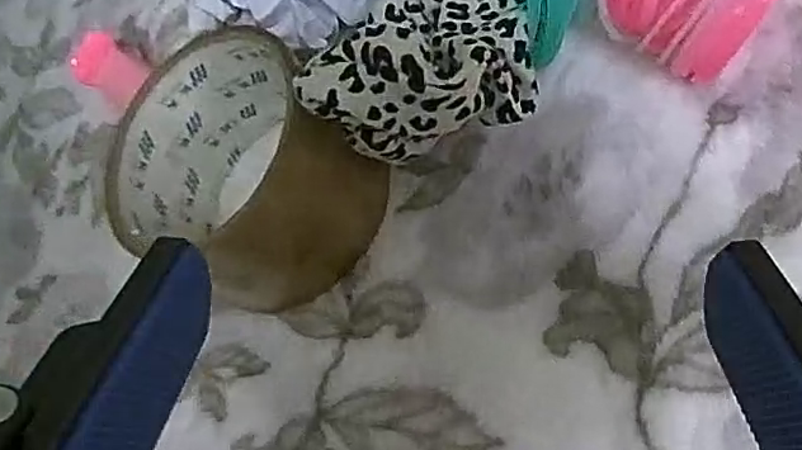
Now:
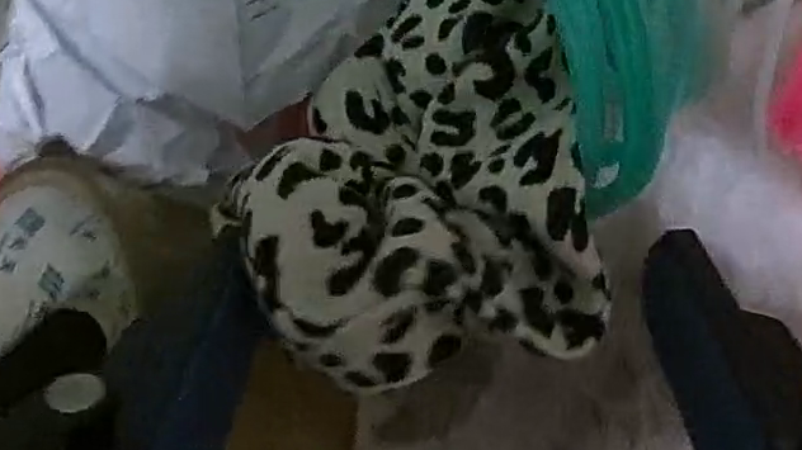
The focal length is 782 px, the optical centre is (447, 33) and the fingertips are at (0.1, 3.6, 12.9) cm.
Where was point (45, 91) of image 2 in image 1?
out of view
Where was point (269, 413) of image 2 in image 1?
[333, 182]
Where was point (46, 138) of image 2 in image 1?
[238, 11]
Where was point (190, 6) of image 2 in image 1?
out of view
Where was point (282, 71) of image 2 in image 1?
out of view
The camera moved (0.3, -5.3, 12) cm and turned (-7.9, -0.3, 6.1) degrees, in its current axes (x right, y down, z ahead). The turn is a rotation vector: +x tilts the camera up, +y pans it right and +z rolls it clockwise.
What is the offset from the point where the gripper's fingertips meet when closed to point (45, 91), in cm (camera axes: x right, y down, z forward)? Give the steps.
Match in image 1: out of view, so can't triangulate
Depth: about 12.5 cm
Right of the camera: about -7.1 cm
Down from the camera: about 1.0 cm
Offset = (right, down, depth) - fingertips = (-7.1, 1.0, 12.5) - (0.1, 3.6, 12.9) = (-7.2, -2.6, -0.4) cm
Would closing now pinch that exact spot? no
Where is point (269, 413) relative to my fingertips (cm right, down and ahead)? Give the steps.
Match in image 1: (333, 182)
Lens distortion: too large to triangulate
Depth: about 11.7 cm
Right of the camera: about -3.0 cm
Down from the camera: about 6.4 cm
Offset = (right, down, depth) - fingertips = (-3.0, 6.4, 11.7) - (0.1, 3.6, 12.9) = (-3.1, 2.8, -1.2) cm
Would closing now pinch that exact spot? no
